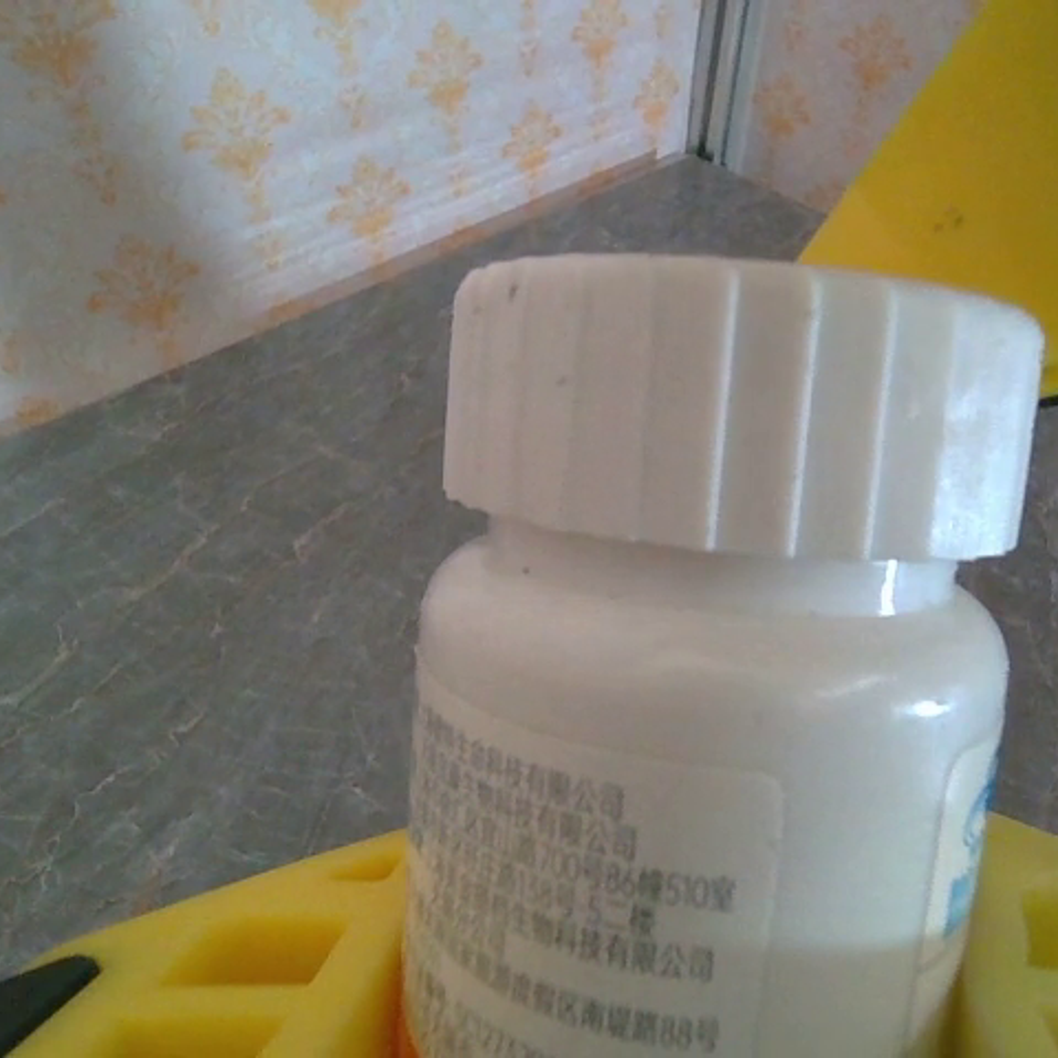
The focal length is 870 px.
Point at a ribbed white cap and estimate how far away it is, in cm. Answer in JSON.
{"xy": [682, 402], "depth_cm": 5.5}
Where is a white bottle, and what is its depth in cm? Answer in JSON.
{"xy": [710, 710], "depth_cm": 5.4}
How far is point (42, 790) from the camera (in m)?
0.296
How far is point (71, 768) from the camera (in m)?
0.303
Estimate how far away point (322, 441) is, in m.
0.431
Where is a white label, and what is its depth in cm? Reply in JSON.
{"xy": [594, 882], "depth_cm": 5.7}
